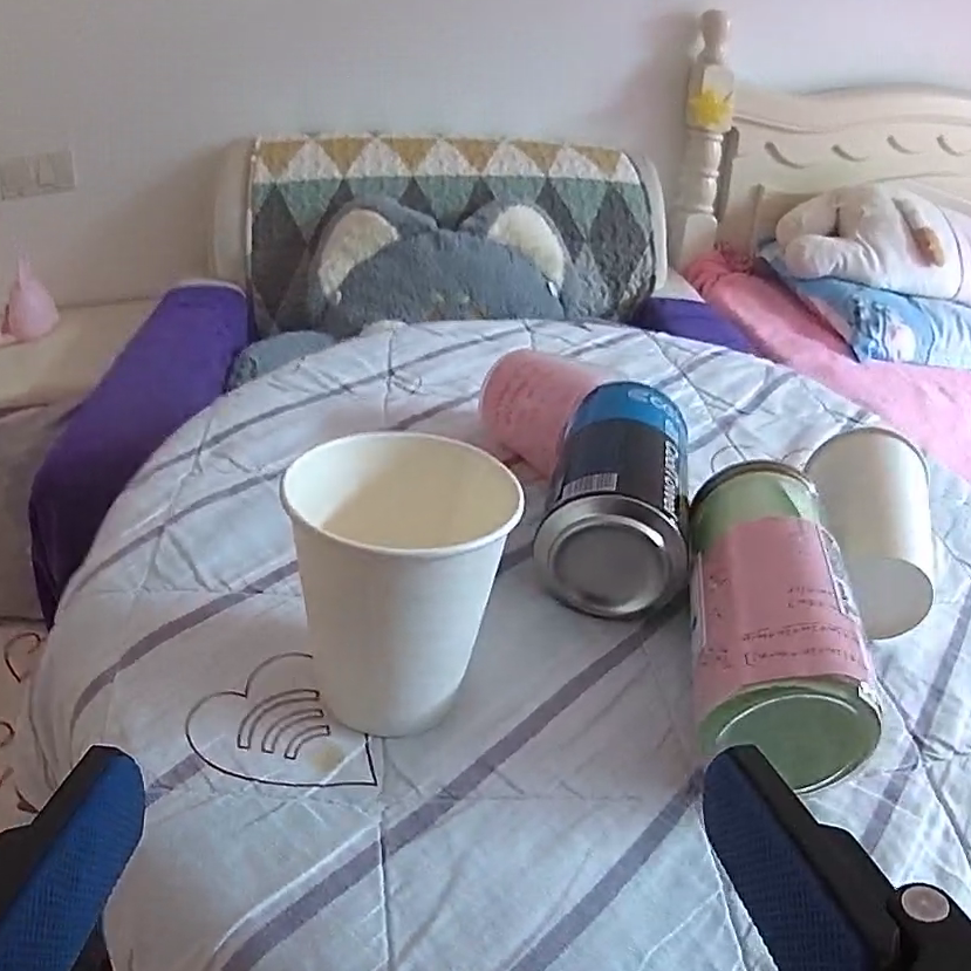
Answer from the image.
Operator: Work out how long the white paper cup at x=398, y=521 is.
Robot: Roughly 100 millimetres
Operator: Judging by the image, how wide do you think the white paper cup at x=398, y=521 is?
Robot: Roughly 60 millimetres
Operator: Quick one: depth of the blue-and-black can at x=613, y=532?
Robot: Roughly 278 millimetres
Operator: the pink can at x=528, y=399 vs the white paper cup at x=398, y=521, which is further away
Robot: The pink can
